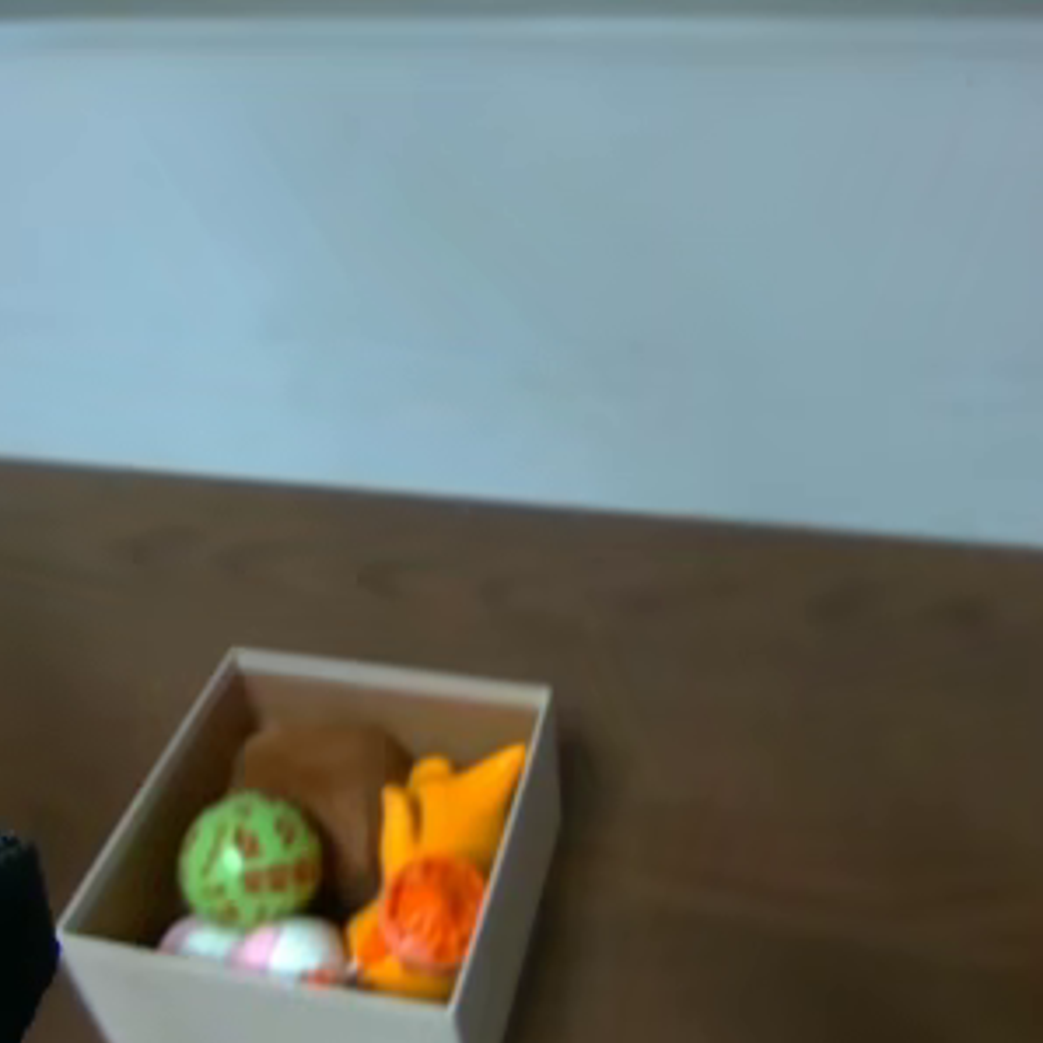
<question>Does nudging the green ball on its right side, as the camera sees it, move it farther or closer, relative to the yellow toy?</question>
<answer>Farther</answer>
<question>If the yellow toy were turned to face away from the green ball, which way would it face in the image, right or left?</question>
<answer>Right</answer>
